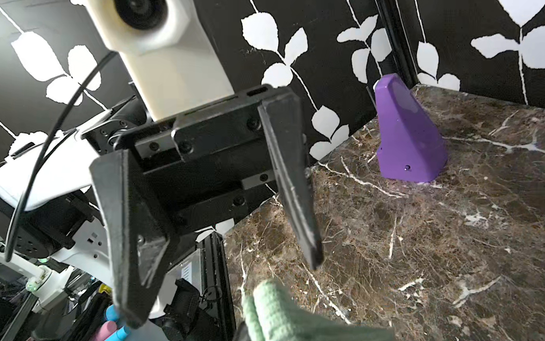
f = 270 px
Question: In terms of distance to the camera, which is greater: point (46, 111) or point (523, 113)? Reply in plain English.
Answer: Point (46, 111) is farther.

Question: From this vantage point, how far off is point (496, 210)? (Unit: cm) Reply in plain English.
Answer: Roughly 42.8cm.

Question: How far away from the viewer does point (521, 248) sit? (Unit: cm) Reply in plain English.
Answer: Point (521, 248) sits about 37.7cm away.

